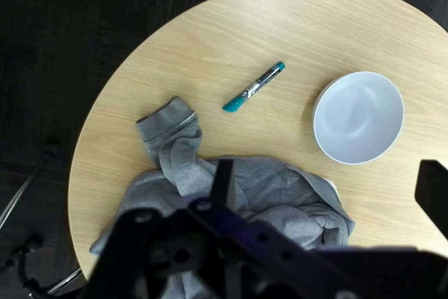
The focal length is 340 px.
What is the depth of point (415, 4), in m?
1.340
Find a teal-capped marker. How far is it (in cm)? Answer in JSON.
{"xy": [238, 99], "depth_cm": 59.6}
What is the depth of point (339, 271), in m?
0.079
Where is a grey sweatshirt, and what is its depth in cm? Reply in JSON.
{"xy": [286, 198], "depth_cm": 67.8}
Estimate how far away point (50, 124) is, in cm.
124.6
